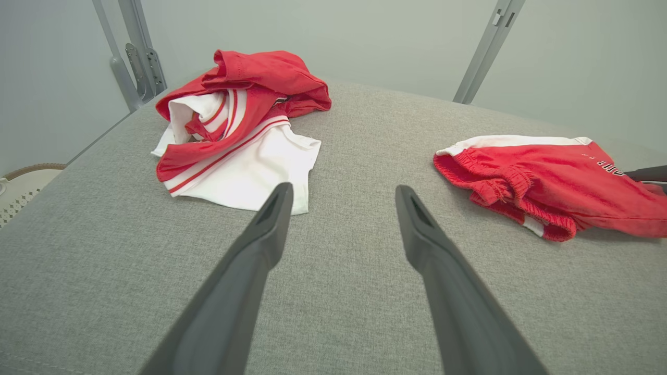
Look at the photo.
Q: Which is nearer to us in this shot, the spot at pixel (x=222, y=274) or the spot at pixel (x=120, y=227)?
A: spot at pixel (x=222, y=274)
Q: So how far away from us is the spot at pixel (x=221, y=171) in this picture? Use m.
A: 0.237
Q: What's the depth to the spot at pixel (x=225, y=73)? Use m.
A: 0.230
